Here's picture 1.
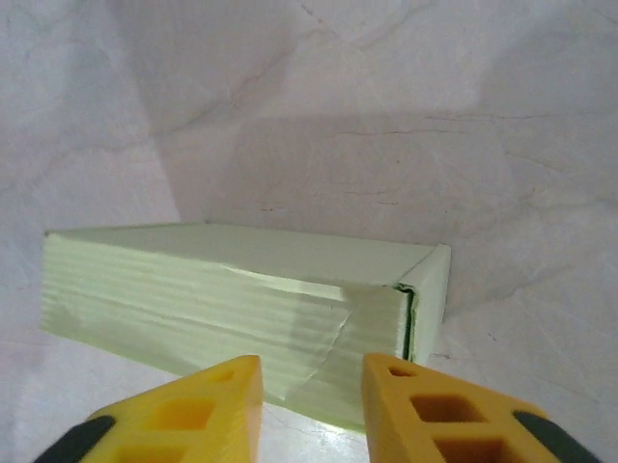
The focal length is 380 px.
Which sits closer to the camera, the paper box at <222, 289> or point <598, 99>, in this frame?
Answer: the paper box at <222, 289>
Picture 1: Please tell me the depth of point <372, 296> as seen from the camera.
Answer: around 10.0 cm
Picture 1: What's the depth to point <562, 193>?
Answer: around 16.4 cm
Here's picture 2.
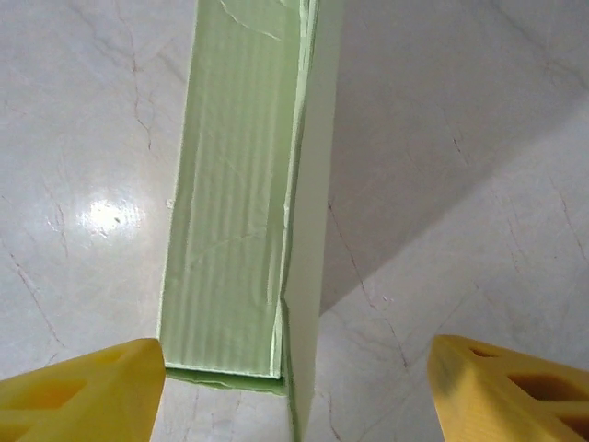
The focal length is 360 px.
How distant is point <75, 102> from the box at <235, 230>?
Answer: around 18.2 cm
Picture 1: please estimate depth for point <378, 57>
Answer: around 19.5 cm
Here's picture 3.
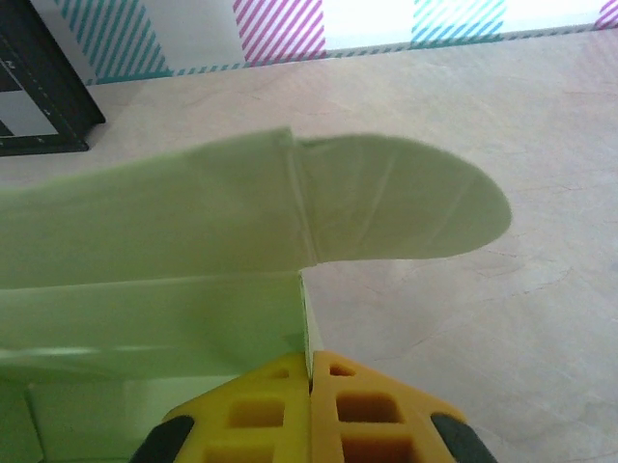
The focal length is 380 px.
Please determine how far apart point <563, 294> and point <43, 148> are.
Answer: around 40.2 cm
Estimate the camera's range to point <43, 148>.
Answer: around 32.9 cm
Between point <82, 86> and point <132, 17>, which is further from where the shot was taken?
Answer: point <132, 17>
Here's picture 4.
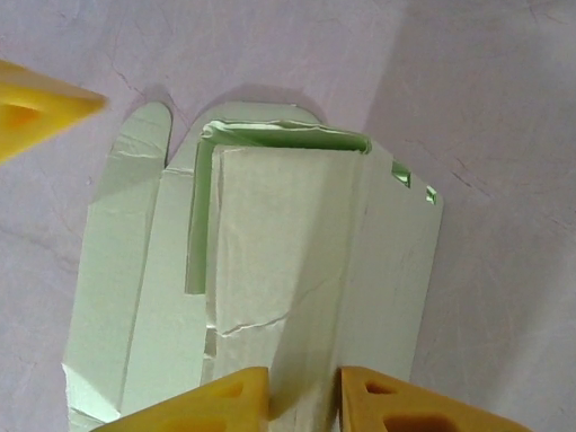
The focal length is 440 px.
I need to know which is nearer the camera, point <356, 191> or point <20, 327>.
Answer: point <356, 191>
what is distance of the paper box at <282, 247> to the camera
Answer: around 9.3 cm
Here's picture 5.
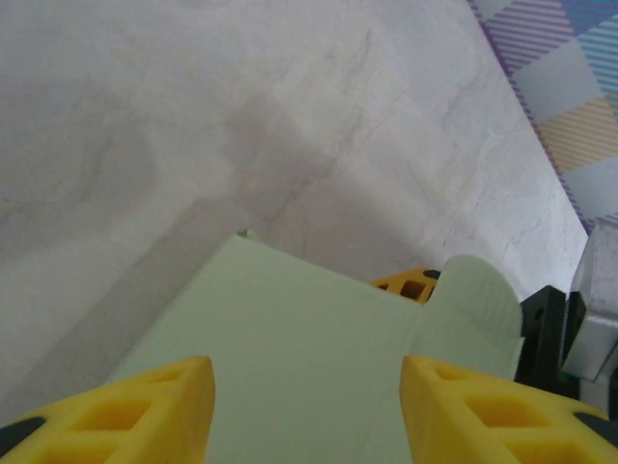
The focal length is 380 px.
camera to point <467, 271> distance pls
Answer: around 18.2 cm
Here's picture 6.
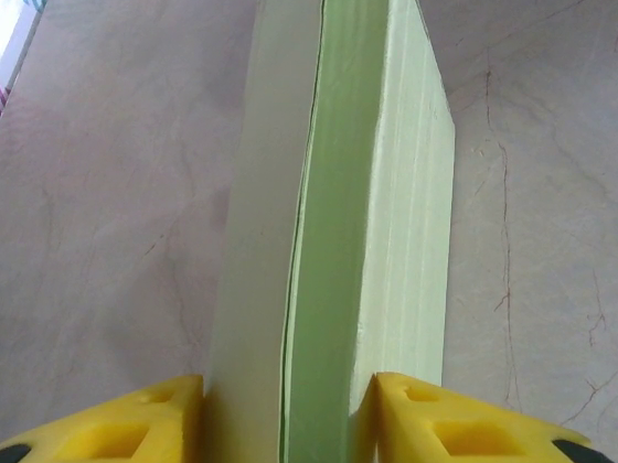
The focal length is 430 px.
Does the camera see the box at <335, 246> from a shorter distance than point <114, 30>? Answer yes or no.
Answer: yes
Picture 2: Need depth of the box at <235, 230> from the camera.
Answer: around 10.8 cm
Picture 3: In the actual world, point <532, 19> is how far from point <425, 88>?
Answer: around 15.2 cm
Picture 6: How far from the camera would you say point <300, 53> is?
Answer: around 9.5 cm
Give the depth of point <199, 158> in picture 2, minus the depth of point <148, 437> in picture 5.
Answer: 5.2 cm
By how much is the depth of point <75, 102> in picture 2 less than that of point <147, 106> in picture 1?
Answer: 4.0 cm
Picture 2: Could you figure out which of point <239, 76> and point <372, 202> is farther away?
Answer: point <372, 202>
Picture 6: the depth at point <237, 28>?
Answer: around 27.4 cm
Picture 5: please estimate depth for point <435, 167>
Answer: around 38.7 cm
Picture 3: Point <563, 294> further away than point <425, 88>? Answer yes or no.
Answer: no
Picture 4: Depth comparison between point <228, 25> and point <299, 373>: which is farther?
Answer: point <228, 25>
